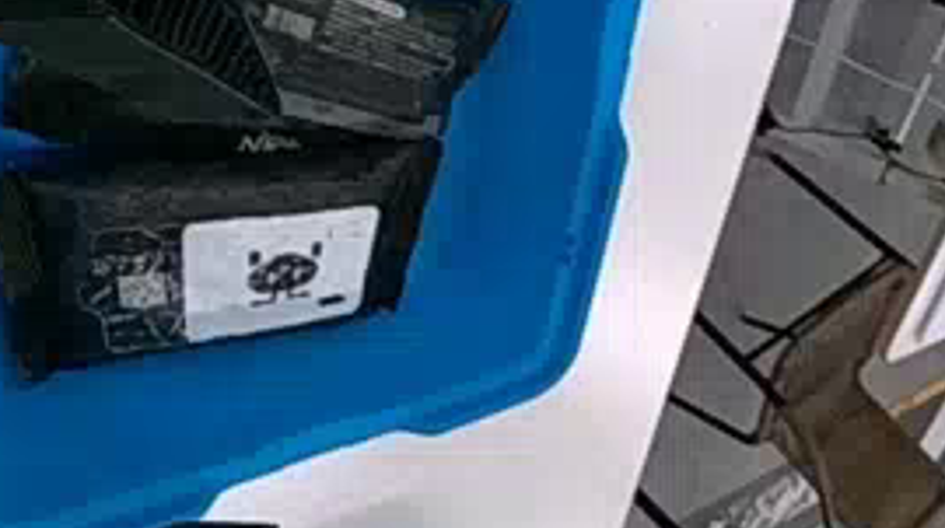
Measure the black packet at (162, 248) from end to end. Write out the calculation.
Physical size ≈ 14.1 cm
Edge pixels: (1, 280), (424, 197)
Size in pixels = √((424 - 1)² + (280 - 197)²) = 431 px
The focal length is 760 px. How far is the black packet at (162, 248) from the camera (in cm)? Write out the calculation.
Depth = focal length · physical size / size in pixels = 760 · 14.1 / 431 = 24.9 cm
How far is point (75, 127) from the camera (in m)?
0.228
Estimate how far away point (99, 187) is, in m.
0.224
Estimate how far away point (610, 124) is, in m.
0.284
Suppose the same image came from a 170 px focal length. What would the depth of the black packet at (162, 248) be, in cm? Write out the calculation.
Depth = focal length · physical size / size in pixels = 170 · 14.1 / 431 = 5.6 cm
